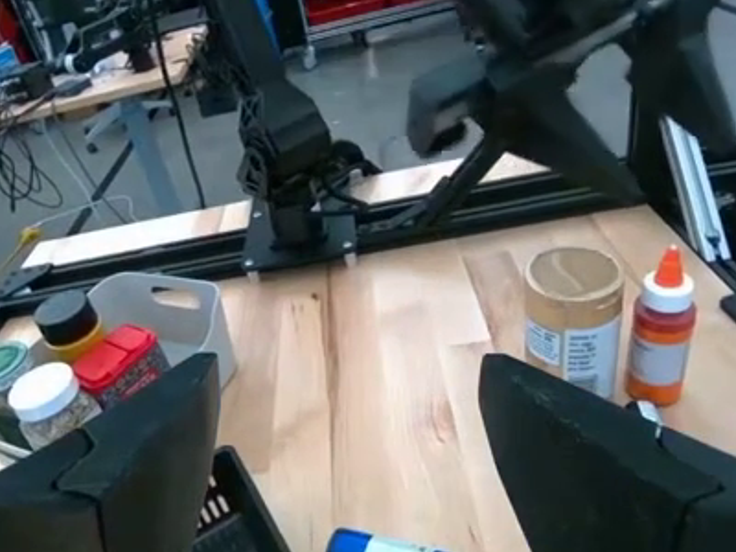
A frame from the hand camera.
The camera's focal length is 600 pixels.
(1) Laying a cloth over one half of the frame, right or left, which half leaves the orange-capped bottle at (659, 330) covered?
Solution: Right
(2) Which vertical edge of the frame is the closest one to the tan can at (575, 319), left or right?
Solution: Right
